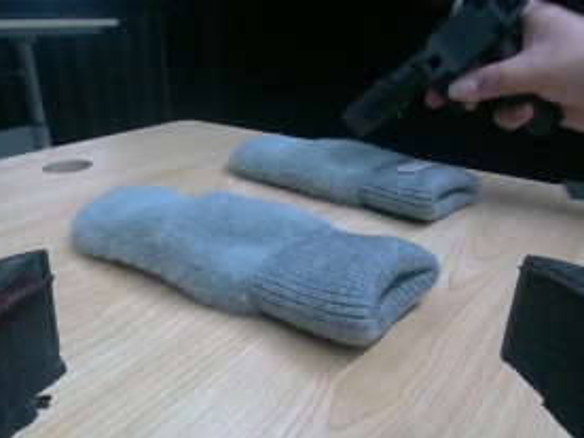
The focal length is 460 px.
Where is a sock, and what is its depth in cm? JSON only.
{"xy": [350, 174], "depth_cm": 36.4}
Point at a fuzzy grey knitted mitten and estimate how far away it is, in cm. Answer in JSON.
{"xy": [250, 254], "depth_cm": 23.8}
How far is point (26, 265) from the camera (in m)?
0.082
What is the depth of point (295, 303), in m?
0.210
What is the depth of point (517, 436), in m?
0.163
